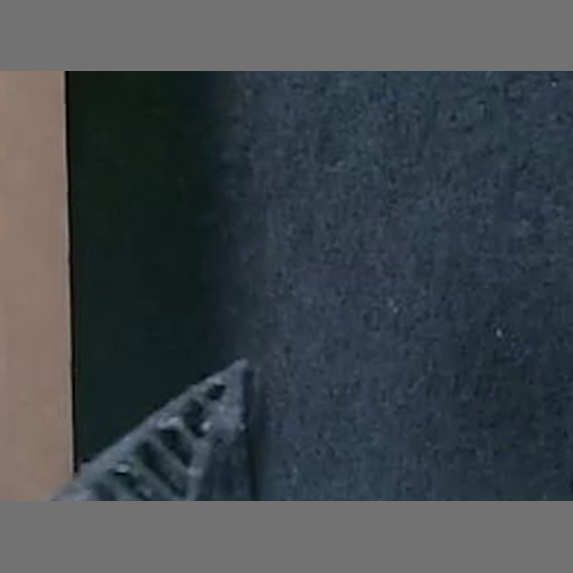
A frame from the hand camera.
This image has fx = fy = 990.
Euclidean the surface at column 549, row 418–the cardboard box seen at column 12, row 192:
98 millimeters
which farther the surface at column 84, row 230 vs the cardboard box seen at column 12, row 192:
The surface at column 84, row 230
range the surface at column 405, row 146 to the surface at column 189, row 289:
48 millimeters
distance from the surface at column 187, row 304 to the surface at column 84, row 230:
25 millimeters
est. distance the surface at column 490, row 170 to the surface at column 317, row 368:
49 millimeters
